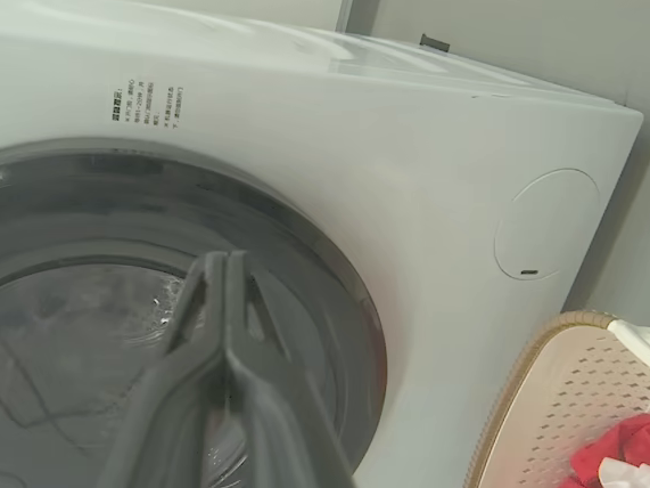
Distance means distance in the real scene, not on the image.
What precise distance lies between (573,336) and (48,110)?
1.345 ft

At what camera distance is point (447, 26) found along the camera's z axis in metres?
0.85

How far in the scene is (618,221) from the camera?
1.868ft

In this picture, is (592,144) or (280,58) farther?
(592,144)

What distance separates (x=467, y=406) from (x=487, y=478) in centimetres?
9.7

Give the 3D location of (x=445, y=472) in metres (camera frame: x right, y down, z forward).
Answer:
(0.131, 0.252, 0.640)

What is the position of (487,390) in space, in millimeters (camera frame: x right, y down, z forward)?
(164, 150, 601)

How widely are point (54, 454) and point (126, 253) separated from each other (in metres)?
0.24

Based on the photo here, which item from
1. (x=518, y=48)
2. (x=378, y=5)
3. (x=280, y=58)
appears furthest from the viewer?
(x=378, y=5)

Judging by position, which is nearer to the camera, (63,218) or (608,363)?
(63,218)

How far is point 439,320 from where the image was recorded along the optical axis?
0.54m

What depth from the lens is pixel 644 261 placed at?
1.779ft

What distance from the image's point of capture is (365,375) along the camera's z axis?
19.40 inches

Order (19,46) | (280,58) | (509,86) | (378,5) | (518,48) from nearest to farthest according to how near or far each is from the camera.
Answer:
(19,46) < (280,58) < (509,86) < (518,48) < (378,5)

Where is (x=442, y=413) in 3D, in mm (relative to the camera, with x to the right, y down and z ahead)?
(118, 174, 596)

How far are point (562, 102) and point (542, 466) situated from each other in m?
0.32

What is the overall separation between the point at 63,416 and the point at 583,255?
50.5 centimetres

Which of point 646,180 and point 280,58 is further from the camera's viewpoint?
point 646,180

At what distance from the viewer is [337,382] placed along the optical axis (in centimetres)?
48.4

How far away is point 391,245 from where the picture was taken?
490mm

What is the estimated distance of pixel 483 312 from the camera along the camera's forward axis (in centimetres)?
55.3

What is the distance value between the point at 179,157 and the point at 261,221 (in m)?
0.08

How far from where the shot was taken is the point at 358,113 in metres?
0.44
